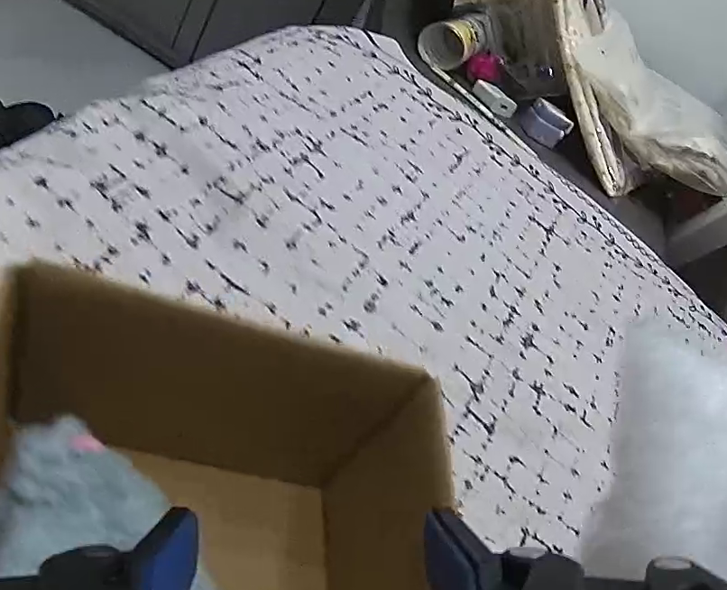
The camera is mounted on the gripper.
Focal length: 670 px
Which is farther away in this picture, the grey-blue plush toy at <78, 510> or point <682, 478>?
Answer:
The grey-blue plush toy at <78, 510>
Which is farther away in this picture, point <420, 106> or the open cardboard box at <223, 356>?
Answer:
Point <420, 106>
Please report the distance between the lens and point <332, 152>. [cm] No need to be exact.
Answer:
48 centimetres
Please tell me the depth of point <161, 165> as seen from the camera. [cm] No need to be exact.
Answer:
39 centimetres
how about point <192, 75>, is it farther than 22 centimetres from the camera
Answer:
Yes
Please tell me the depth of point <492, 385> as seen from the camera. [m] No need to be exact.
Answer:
0.40 metres
